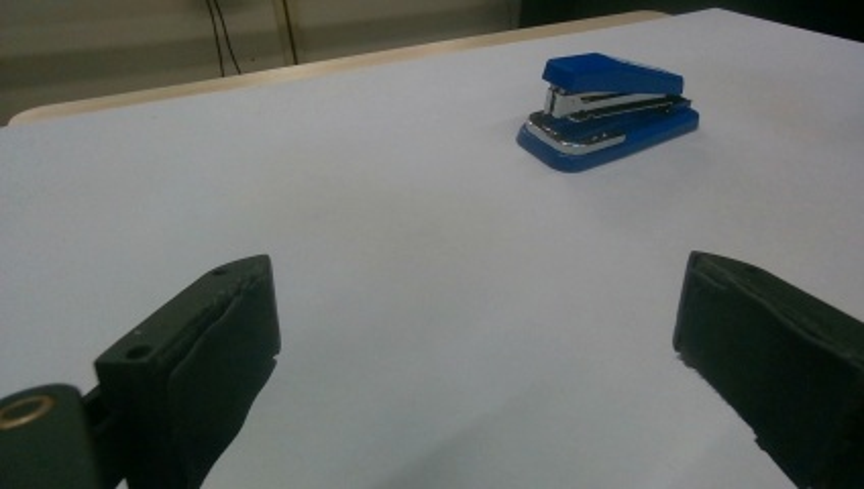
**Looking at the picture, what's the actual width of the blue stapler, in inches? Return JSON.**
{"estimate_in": 2.7}

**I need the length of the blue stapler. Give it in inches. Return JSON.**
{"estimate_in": 4.5}

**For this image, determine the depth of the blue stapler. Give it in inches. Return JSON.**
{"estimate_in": 11.4}

